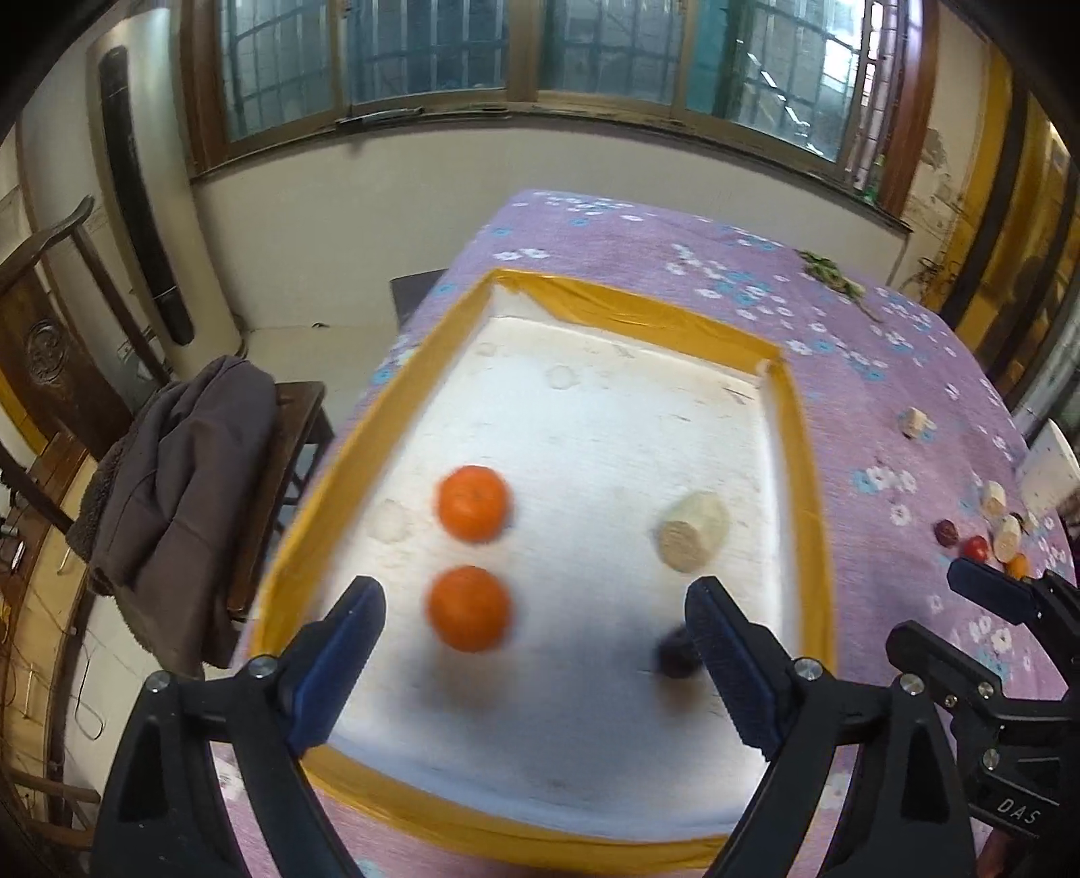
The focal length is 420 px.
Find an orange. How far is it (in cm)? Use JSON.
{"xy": [470, 611], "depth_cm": 14.6}
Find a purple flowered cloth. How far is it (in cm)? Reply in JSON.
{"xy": [886, 485], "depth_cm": 23.5}
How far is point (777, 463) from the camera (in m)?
0.235
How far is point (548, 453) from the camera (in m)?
0.233
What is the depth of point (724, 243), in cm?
49.1
